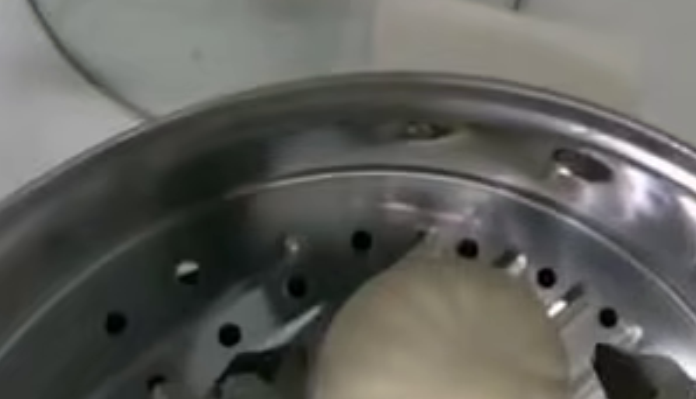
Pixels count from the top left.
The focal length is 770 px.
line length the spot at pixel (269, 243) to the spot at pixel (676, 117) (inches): 11.0
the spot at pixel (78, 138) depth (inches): 15.3
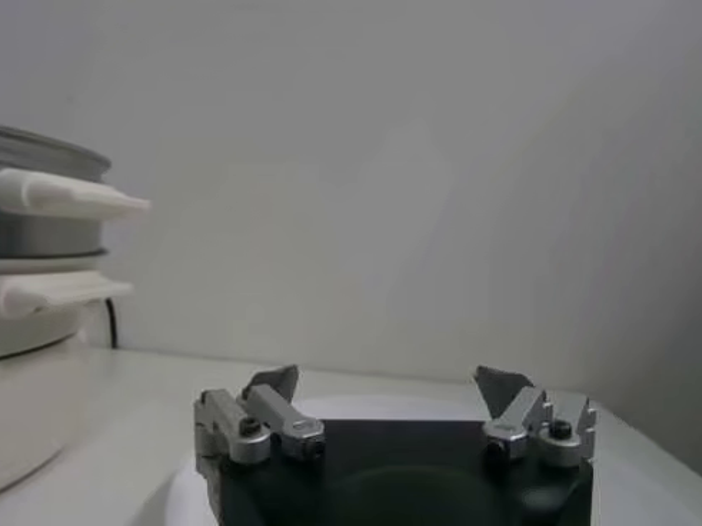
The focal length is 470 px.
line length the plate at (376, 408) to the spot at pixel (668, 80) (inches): 21.5
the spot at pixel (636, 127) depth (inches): 22.9
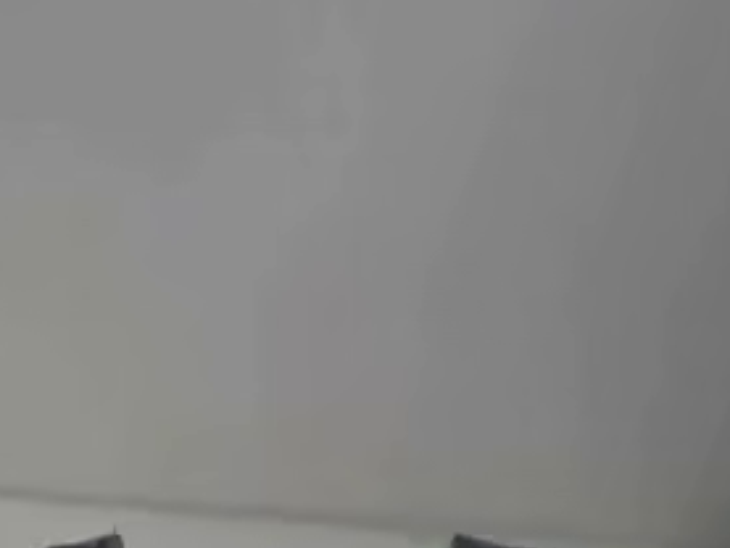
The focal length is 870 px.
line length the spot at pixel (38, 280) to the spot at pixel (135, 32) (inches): 6.4
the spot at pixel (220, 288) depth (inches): 20.7
